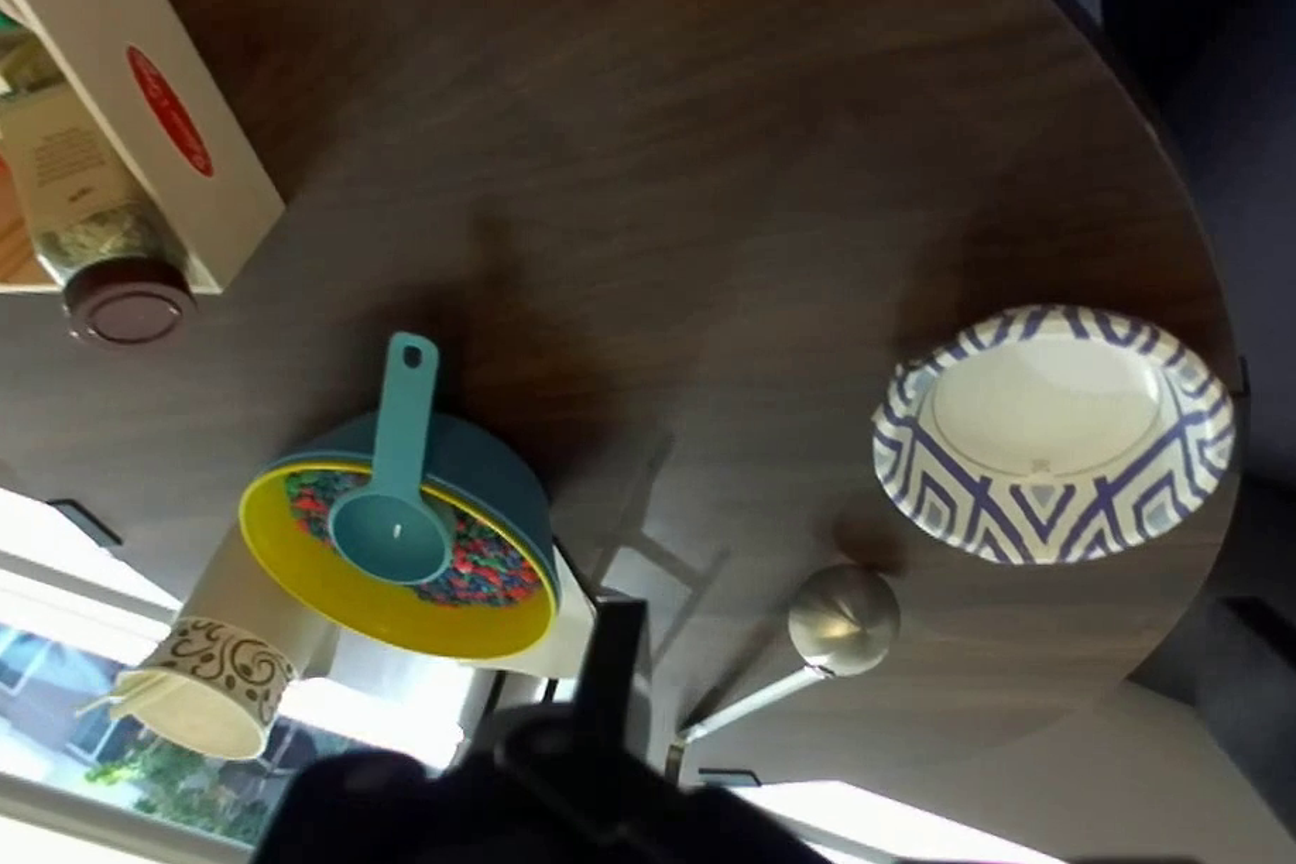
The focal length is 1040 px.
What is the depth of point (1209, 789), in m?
1.438
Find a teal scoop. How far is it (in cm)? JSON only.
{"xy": [404, 410], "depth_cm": 47.3}
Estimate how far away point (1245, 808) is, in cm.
143.8
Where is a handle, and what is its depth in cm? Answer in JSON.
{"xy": [846, 619], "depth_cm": 58.4}
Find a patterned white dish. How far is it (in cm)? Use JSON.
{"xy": [1055, 438], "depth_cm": 48.4}
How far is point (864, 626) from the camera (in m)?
0.584
